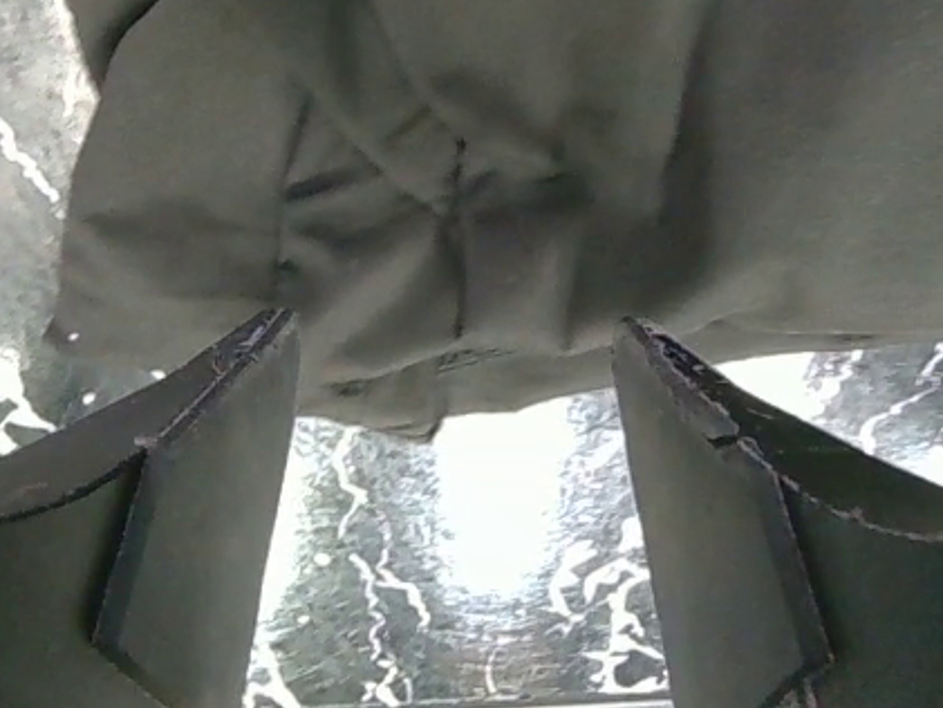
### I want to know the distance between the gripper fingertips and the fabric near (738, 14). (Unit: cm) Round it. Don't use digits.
seven centimetres

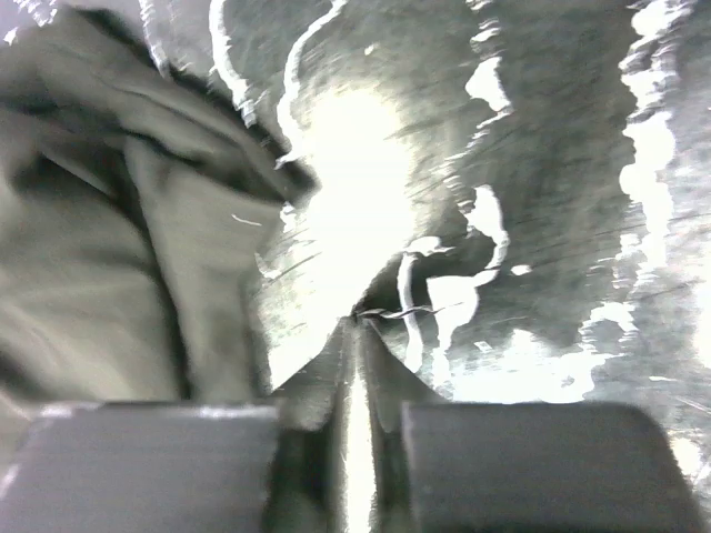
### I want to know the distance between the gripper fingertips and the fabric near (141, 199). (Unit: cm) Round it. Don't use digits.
nine centimetres

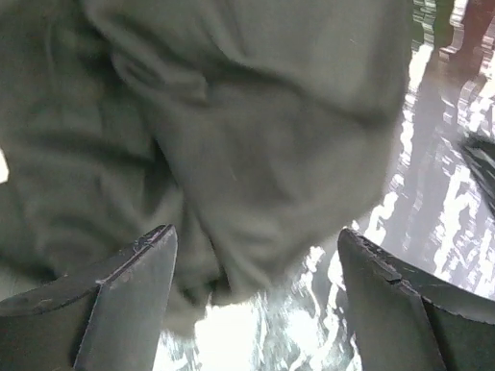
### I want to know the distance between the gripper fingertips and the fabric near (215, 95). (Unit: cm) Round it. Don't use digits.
nine centimetres

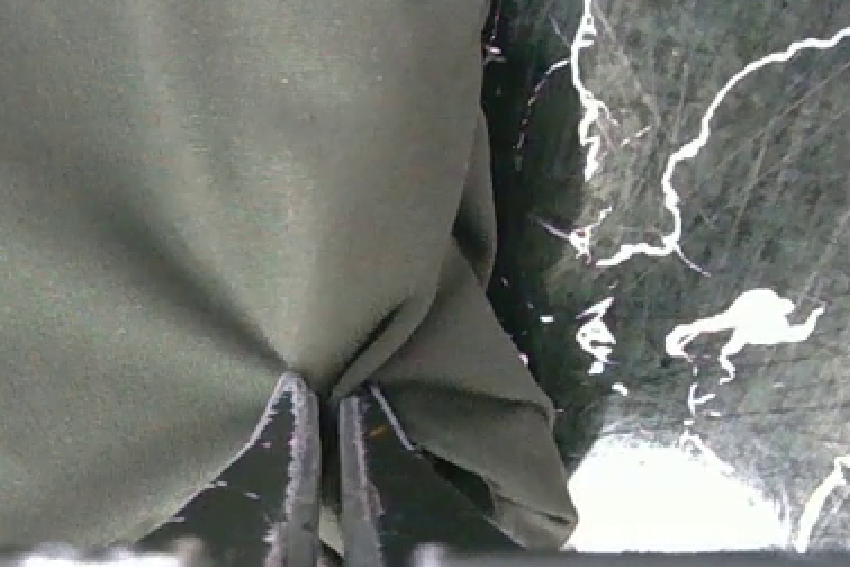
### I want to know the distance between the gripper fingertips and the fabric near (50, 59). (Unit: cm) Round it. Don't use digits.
seven centimetres

